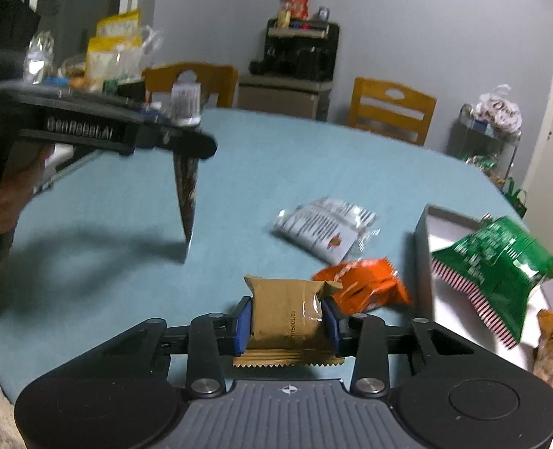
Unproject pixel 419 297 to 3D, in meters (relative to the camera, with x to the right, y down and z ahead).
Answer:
(0.115, 0.058, 0.198)

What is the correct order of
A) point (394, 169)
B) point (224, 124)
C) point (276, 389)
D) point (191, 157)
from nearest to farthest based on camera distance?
point (276, 389), point (191, 157), point (394, 169), point (224, 124)

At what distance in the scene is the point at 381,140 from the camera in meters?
0.64

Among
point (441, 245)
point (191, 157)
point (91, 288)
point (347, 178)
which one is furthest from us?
point (347, 178)

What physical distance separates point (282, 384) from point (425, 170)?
1.812 ft

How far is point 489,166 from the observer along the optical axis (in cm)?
109.3

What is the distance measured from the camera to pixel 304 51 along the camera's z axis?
1.21 metres

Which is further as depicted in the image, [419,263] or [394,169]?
[394,169]

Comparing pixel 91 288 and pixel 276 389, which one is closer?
pixel 276 389

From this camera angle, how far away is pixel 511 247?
0.16 meters

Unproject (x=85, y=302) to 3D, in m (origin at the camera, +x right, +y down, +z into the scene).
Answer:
(-0.159, 0.062, 0.184)

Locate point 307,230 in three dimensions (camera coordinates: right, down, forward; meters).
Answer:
(0.028, 0.005, 0.251)

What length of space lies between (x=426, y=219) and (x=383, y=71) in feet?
4.43

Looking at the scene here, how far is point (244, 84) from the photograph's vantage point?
1218 millimetres

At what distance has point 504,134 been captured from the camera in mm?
943

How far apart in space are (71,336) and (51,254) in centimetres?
12.0

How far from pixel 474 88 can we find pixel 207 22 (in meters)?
1.52

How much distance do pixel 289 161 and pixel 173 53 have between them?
3.974 ft

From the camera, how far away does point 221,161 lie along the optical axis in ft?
1.42

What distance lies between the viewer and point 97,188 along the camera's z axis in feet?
1.12

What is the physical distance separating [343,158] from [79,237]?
0.43 meters

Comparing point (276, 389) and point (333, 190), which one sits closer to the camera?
point (276, 389)

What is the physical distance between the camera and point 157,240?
0.26 meters
